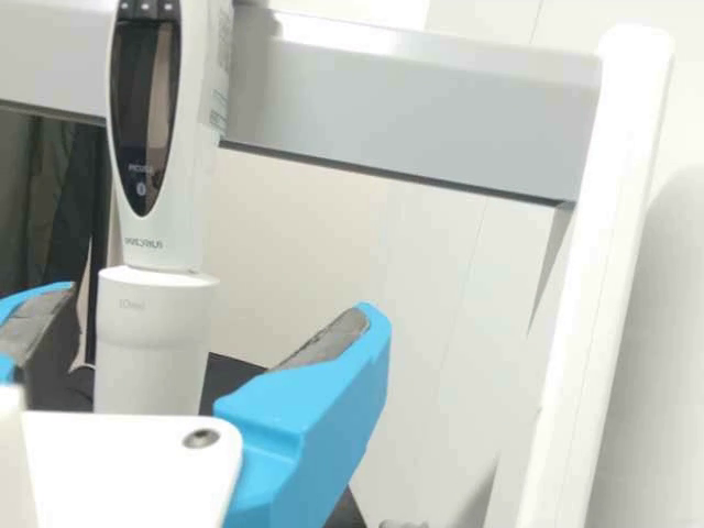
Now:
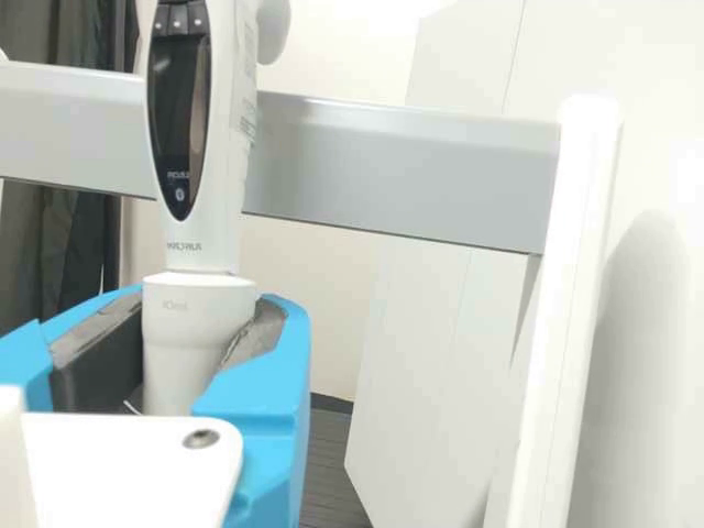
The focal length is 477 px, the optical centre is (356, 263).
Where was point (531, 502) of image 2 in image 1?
[553, 481]
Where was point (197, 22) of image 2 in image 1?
moved
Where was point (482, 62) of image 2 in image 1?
[501, 16]
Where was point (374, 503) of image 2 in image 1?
[366, 486]
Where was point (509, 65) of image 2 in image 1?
[532, 17]
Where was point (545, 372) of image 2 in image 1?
[574, 336]
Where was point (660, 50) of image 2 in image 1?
out of view
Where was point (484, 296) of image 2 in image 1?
[495, 267]
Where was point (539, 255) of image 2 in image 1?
[571, 206]
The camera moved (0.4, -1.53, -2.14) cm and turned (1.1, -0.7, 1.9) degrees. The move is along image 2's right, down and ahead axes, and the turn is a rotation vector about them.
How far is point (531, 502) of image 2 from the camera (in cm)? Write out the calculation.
In image 1: (553, 481)
Lens distortion: small
Corrected for the turn = (553, 481) rotated by (-1.1, 0.7, -1.9) degrees = (569, 486)
Disparity in x = 569 − 531 = 38 px
Pixels from centre = 569 − 356 = 213 px
Depth = (focal length × move right − pixels from centre × move ahead) / disparity = (477 × 0.4 − 213 × (-2.14)) / 38 = (190.8 − (-455.82)) / 38 = 646.62 / 38 = 17.0 cm
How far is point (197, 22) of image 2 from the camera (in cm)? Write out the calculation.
In image 1: it moved, so can't triangulate
Depth by eye ≈ 10.4 cm
